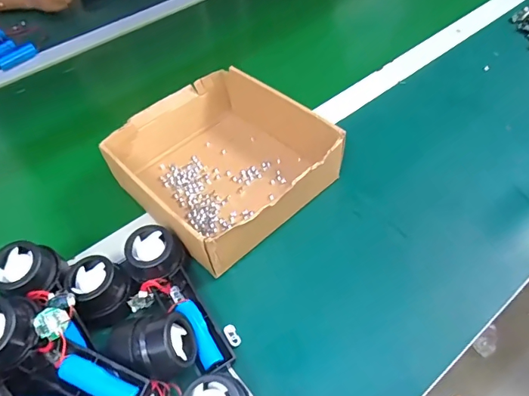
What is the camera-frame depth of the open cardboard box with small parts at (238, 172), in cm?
52.3
